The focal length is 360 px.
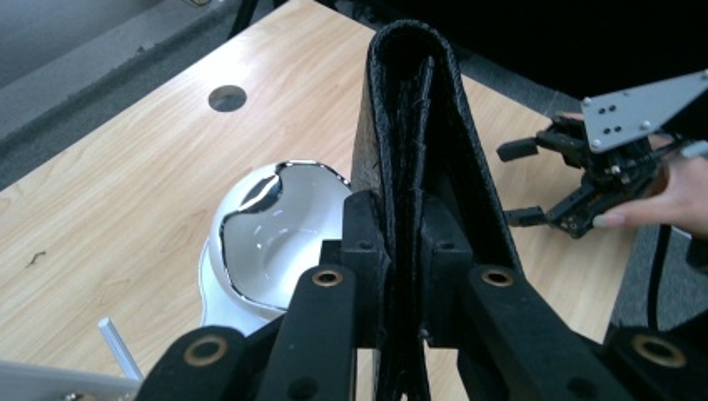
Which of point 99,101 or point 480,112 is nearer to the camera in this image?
point 480,112

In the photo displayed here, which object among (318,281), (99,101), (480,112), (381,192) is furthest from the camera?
(99,101)

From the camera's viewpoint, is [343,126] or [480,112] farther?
[480,112]

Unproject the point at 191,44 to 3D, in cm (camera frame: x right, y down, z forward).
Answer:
(-63.4, -60.9, 140.1)

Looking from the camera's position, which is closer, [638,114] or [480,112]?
[638,114]

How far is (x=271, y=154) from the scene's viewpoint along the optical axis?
0.437 metres

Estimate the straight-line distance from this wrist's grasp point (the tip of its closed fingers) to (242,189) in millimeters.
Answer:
191

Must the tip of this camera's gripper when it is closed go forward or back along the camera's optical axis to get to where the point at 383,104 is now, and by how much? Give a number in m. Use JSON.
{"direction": "back", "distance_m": 0.018}

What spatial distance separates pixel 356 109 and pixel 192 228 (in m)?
0.251

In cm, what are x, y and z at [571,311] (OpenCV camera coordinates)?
(22.1, 11.3, 36.6)

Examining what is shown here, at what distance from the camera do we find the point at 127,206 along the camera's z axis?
0.389m

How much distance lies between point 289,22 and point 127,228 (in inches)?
15.14

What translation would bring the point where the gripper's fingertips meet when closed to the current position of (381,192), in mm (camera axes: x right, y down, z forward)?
(-3, -9, -22)

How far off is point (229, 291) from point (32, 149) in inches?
49.28

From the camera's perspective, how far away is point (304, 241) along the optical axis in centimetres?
36.5

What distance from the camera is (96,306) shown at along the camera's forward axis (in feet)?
1.104

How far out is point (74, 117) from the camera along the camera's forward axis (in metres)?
1.180

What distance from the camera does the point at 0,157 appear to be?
1089mm

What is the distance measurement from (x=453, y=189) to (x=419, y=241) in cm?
3.1

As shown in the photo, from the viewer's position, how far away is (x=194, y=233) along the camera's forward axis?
1.246ft

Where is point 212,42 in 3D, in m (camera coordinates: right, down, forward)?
(-0.556, -0.622, 1.417)

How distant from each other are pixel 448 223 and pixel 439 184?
31 mm

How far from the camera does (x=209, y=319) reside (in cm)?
32.6

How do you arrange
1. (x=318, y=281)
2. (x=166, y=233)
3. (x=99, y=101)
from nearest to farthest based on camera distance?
1. (x=318, y=281)
2. (x=166, y=233)
3. (x=99, y=101)

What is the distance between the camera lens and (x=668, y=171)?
312 mm

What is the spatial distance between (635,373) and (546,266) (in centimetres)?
37.9

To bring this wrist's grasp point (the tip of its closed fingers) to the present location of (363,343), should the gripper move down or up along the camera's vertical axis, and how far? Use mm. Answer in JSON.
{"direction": "down", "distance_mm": 24}
